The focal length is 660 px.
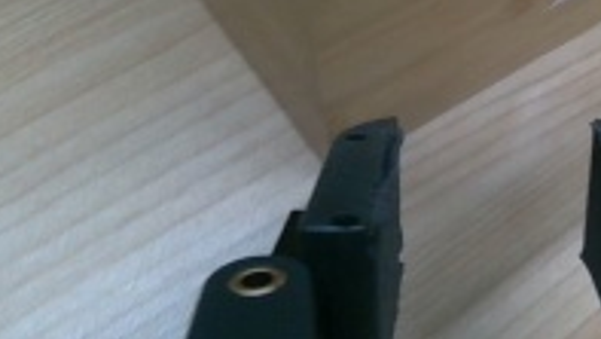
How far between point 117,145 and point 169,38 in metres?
0.031

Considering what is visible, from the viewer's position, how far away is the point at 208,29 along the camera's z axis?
17.1cm

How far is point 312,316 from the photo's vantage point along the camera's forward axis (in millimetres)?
66

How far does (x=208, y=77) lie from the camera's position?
16.3 cm

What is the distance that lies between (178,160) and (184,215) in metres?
0.014

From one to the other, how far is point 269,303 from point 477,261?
7.6cm

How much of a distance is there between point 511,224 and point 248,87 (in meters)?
0.069

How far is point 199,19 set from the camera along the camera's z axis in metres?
0.173

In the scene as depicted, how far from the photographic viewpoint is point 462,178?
0.143 meters

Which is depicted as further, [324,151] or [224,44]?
[224,44]

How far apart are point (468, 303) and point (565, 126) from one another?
4.9 cm

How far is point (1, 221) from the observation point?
150 mm

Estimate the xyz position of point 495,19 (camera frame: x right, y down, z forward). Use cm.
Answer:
(4.1, -3.1, 13.3)

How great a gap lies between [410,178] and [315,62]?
4.2 cm

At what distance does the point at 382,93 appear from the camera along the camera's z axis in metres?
0.131

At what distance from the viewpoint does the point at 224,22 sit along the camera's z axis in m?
0.163

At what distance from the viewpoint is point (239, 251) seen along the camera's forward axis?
141 mm

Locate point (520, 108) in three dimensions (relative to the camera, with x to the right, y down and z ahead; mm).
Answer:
(52, -14, 150)

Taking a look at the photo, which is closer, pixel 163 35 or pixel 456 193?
pixel 456 193

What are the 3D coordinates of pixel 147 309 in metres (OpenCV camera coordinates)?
(-0.028, 0.027, 0.137)
